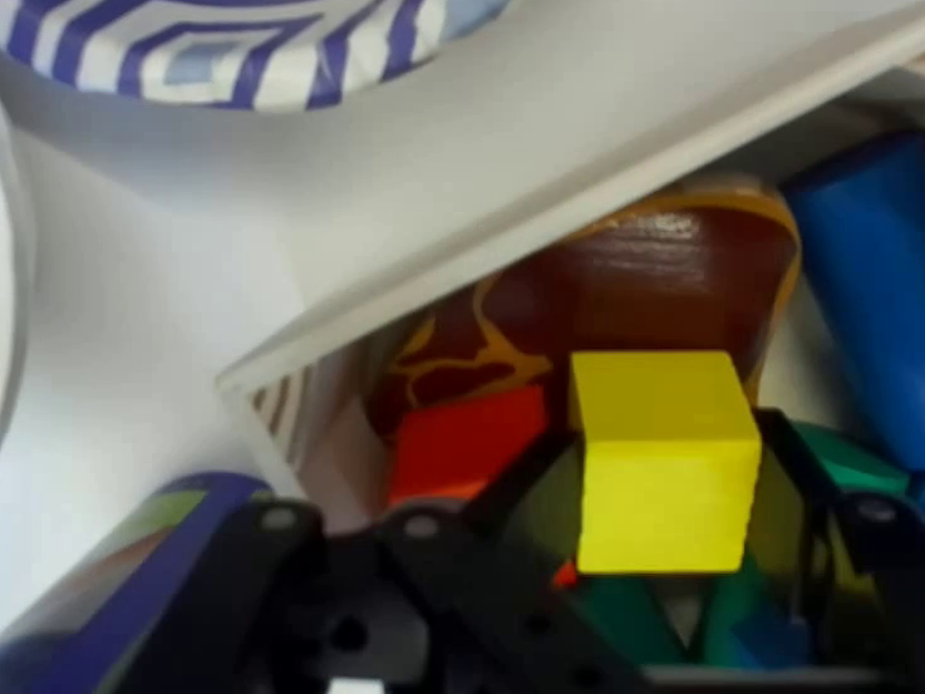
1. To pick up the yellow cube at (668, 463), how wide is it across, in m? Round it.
About 0.03 meters
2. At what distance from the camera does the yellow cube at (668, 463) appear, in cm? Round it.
About 15 centimeters
